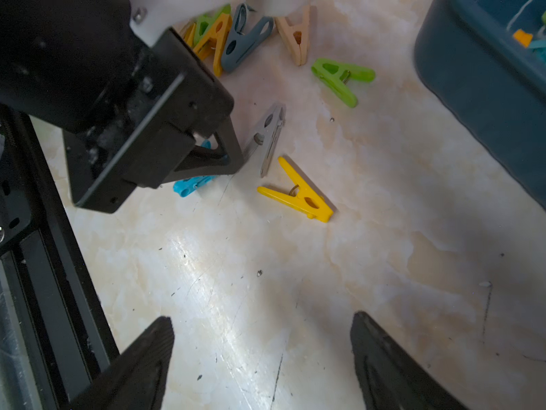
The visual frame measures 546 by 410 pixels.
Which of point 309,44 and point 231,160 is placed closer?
point 231,160

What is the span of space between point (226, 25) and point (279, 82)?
0.228 ft

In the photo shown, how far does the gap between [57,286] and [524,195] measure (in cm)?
35.5

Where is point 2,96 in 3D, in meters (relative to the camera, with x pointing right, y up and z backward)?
(-0.086, 0.032, -0.068)

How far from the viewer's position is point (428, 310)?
0.508 ft

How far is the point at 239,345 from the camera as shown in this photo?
0.532 ft

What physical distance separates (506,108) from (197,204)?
0.680 ft

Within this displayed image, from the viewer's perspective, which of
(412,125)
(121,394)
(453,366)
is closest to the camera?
(121,394)

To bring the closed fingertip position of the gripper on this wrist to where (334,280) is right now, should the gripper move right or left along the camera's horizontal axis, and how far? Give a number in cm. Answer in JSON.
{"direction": "right", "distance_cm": 4.6}

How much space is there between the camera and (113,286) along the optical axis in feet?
0.59

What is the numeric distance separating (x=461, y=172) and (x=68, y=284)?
0.32 m

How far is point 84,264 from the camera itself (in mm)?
188

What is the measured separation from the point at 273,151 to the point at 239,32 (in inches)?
4.32

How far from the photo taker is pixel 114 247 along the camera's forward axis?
18.7cm

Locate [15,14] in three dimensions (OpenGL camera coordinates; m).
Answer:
(-0.070, 0.048, -0.057)

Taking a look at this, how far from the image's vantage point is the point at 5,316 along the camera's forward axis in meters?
0.18

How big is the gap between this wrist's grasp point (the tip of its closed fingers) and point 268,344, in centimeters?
7.6

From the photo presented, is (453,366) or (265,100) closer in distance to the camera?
(453,366)

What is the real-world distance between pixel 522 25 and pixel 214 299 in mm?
306

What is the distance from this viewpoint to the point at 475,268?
15.7 cm

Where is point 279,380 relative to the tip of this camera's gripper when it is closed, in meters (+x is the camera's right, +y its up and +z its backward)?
(0.008, -0.060, -0.059)

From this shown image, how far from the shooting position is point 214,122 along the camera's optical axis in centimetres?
9.5

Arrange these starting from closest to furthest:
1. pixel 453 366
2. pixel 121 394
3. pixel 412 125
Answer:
pixel 121 394 < pixel 453 366 < pixel 412 125

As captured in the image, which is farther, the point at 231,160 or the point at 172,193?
the point at 172,193

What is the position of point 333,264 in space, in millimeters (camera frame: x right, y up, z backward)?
(42, -39, -166)

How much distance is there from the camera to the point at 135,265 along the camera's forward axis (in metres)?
0.18

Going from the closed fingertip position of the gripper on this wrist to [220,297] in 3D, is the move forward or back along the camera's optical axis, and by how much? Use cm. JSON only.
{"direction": "forward", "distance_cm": 7.3}
